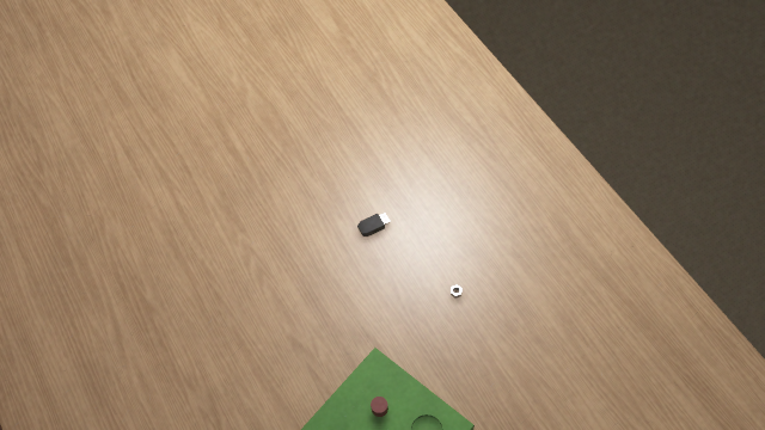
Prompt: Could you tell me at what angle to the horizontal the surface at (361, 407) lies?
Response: 0°

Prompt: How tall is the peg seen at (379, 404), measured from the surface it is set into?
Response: 14 mm

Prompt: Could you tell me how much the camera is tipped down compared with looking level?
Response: 59°

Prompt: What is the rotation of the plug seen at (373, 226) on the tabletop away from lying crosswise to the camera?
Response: 27°

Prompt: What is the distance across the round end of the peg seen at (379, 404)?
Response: 18 mm

